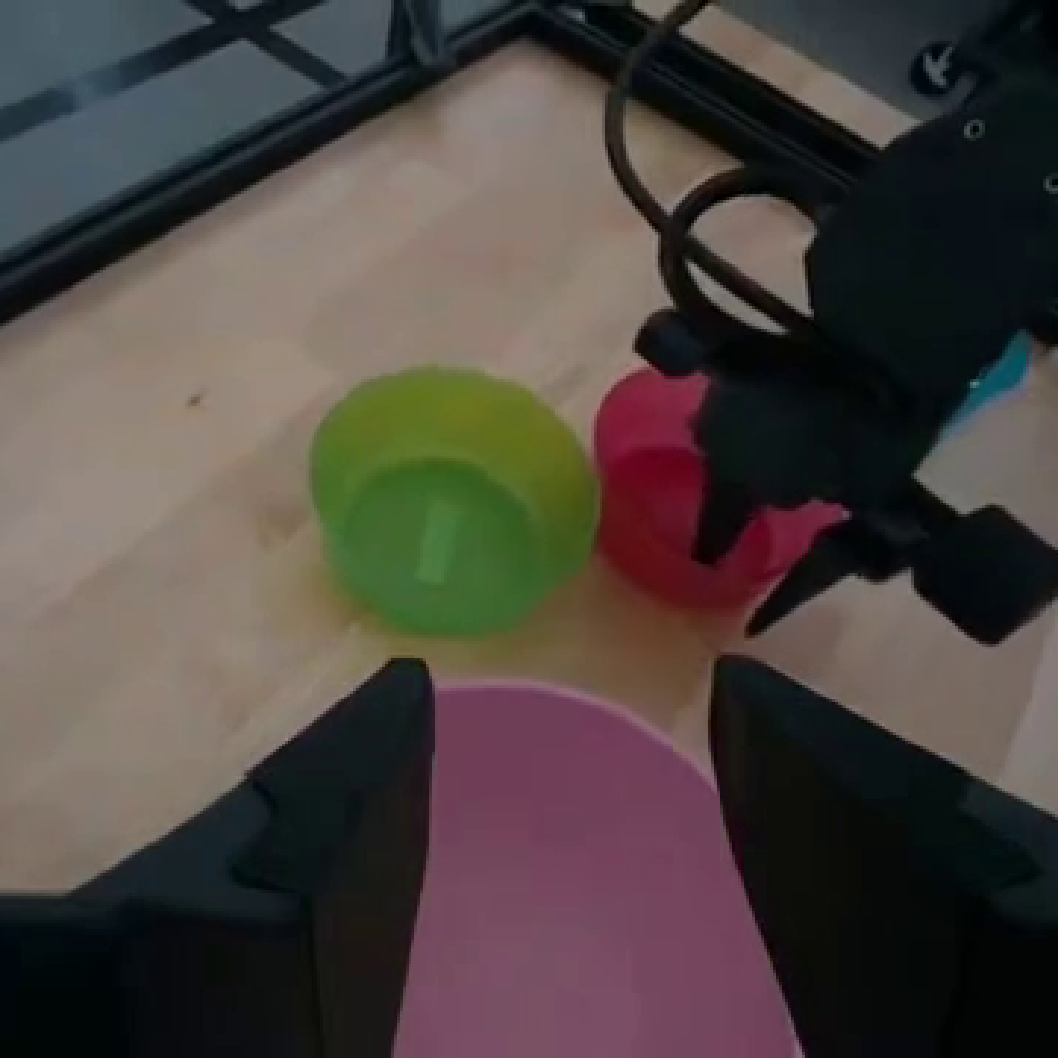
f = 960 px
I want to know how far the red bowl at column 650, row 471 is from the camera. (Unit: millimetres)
461mm.
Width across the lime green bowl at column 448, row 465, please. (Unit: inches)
4.9in.
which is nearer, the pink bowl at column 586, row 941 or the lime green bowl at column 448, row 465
The pink bowl.
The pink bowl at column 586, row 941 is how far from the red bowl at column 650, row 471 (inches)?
9.0in.
